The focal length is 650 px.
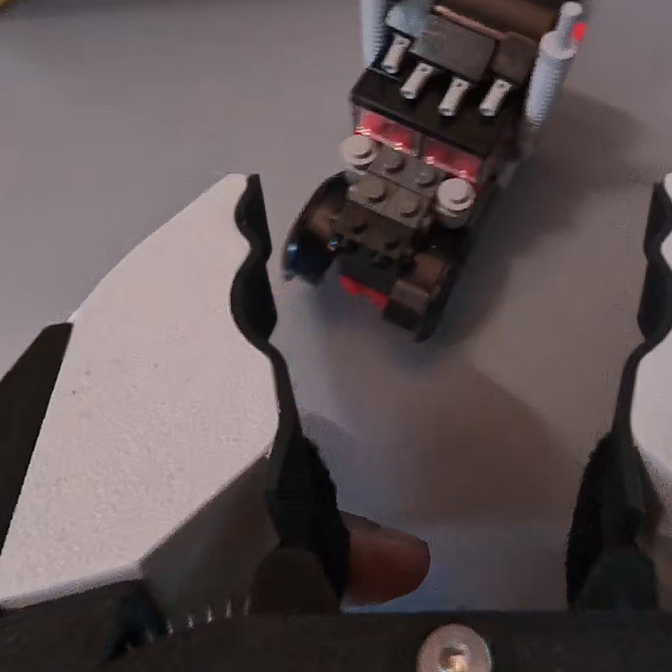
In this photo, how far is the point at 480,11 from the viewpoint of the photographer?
0.124 metres

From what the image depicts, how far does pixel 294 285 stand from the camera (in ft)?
0.547

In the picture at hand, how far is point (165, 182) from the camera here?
177 millimetres

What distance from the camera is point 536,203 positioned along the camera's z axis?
0.547 ft

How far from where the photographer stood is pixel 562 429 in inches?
5.95

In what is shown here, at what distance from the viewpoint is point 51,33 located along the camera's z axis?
193 millimetres

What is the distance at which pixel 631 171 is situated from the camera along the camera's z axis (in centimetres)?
16.7

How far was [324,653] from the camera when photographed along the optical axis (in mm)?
56

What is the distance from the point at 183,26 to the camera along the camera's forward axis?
19.1 cm
